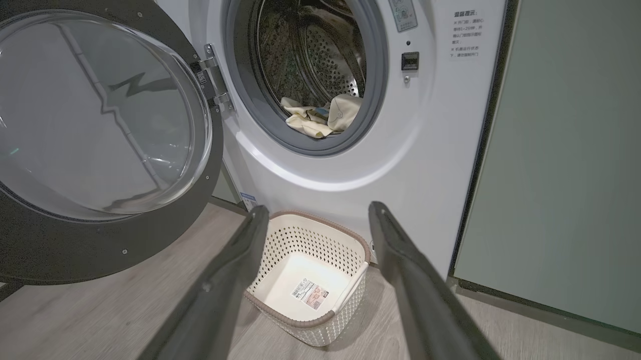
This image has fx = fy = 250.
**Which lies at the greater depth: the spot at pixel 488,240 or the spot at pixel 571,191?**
spot at pixel 488,240

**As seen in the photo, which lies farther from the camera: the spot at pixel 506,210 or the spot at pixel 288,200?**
spot at pixel 288,200

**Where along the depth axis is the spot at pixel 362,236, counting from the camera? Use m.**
0.550

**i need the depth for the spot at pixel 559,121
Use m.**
0.260

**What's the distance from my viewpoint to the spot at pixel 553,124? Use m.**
0.264

